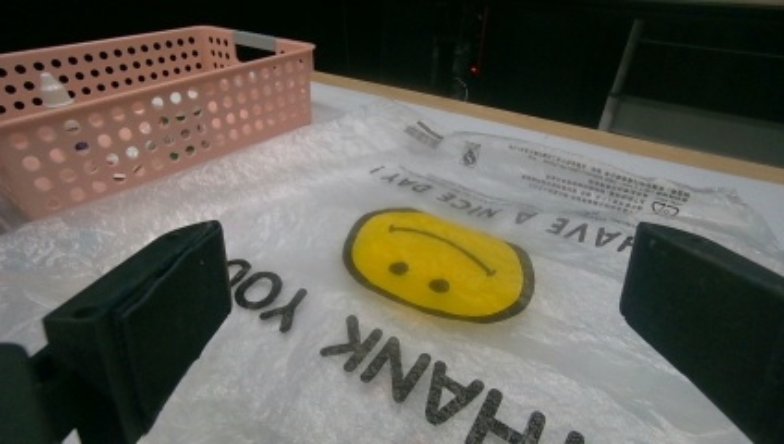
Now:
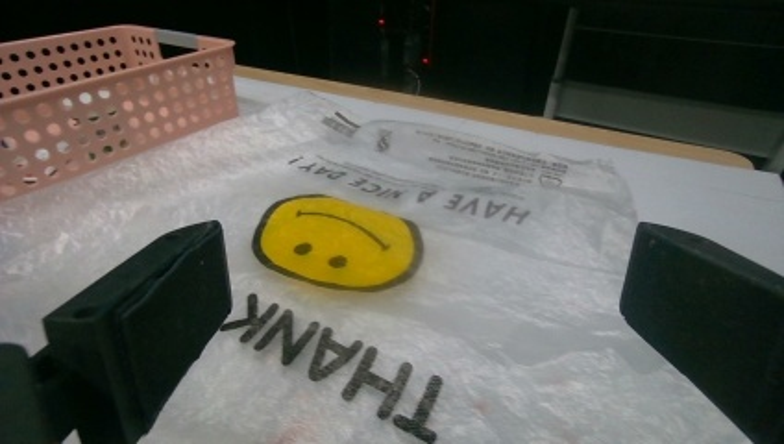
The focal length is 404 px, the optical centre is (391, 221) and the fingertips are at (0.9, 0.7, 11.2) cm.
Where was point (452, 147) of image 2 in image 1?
[549, 165]
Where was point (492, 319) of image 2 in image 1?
[627, 367]
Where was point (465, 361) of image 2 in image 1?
[610, 418]
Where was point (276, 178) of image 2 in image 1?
[359, 188]
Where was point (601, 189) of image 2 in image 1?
[730, 222]
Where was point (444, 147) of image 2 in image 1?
[541, 164]
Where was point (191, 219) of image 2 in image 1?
[276, 226]
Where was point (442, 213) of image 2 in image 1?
[545, 238]
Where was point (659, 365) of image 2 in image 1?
out of view
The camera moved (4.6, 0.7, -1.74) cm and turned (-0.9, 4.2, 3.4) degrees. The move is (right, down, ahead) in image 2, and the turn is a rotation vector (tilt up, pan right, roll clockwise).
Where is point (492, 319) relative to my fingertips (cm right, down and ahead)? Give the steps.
In image 1: (627, 367)
Lens distortion: small
Corrected for the turn = (627, 367) rotated by (0.9, -4.2, -3.4) degrees = (595, 342)
Disparity in x = 595 - 492 = 103 px
Pixels from centre = 595 - 391 = 204 px
Depth = (focal length * move right - pixels from centre * move ahead) / disparity = (404 * 4.6 - 204 * (-1.74)) / 103 = (1858.4 - (-354.96)) / 103 = 2213.36 / 103 = 21.5 cm
Right of the camera = (x - centre x) * depth / focal length = (492 - 391) * 21.5 / 404 = 5.4 cm
Down from the camera = (y - centre y) * depth / focal length = (319 - 221) * 21.5 / 404 = 5.2 cm
Offset = (right, down, depth) - fingertips = (5.4, 5.2, 21.5) - (0.9, 0.7, 11.2) = (4.5, 4.5, 10.3) cm
Would closing now pinch that exact spot? no
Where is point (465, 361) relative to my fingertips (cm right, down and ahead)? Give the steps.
In image 1: (610, 418)
Lens distortion: small
Corrected for the turn = (610, 418) rotated by (0.9, -4.2, -3.4) degrees = (582, 391)
Disparity in x = 582 - 465 = 117 px
Pixels from centre = 582 - 391 = 191 px
Depth = (focal length * move right - pixels from centre * move ahead) / disparity = (404 * 4.6 - 191 * (-1.74)) / 117 = (1858.4 - (-332.34)) / 117 = 2190.74 / 117 = 18.7 cm
Right of the camera = (x - centre x) * depth / focal length = (465 - 391) * 18.7 / 404 = 3.4 cm
Down from the camera = (y - centre y) * depth / focal length = (361 - 221) * 18.7 / 404 = 6.5 cm
Offset = (right, down, depth) - fingertips = (3.4, 6.5, 18.7) - (0.9, 0.7, 11.2) = (2.5, 5.8, 7.5) cm
Would closing now pinch that exact spot? no
